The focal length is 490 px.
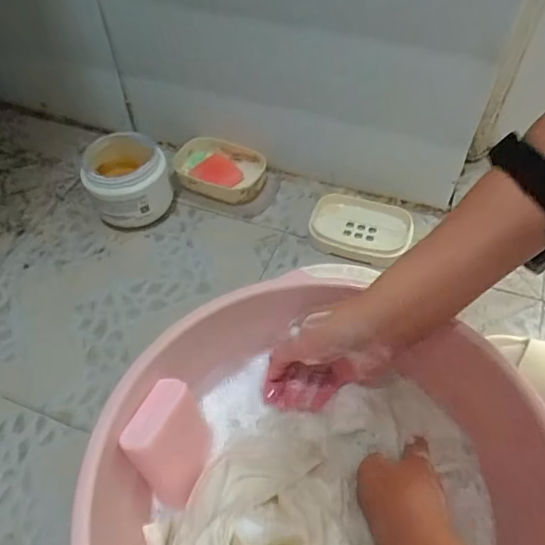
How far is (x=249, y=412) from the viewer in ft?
1.370

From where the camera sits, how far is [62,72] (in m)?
0.689

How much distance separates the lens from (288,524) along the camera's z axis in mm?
294

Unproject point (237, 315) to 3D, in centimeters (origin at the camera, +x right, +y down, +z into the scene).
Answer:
(-2.8, 3.4, 38.7)

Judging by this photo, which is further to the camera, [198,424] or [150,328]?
[150,328]

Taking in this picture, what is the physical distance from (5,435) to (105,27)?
0.485 m

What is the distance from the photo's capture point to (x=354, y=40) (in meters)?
0.504

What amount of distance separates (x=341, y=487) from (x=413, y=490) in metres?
0.064

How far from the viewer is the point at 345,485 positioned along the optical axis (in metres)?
0.372

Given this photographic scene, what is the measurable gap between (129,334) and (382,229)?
322 mm

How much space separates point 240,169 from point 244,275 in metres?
0.171

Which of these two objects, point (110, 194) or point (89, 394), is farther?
point (110, 194)

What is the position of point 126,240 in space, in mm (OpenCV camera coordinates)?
(-183, -40, 610)

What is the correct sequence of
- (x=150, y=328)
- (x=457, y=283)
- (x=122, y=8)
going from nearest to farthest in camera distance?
(x=457, y=283), (x=150, y=328), (x=122, y=8)

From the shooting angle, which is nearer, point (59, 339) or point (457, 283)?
point (457, 283)

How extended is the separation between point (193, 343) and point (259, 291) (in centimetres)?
6.5

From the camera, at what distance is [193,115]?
2.199ft

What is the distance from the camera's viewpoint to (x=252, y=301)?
0.387m

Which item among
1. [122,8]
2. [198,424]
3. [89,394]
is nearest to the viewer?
[198,424]

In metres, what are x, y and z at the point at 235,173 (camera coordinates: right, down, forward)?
(-0.051, -0.136, 0.666)

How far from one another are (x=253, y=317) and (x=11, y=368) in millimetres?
284

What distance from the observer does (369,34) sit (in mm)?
492

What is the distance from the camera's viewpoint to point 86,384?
0.487m
